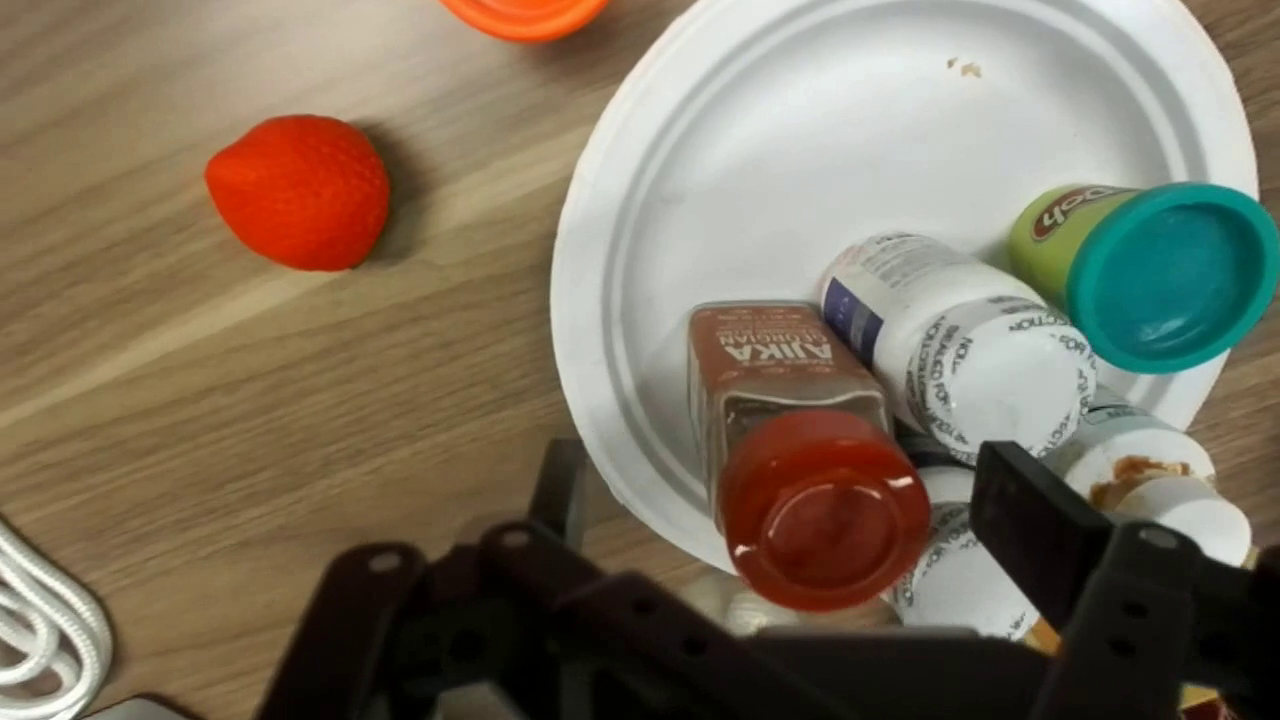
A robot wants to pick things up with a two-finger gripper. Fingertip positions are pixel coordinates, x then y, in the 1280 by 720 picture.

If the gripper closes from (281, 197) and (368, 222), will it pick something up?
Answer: No

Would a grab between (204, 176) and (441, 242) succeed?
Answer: Yes

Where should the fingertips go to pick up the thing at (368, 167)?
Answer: [[279, 79], [376, 291]]

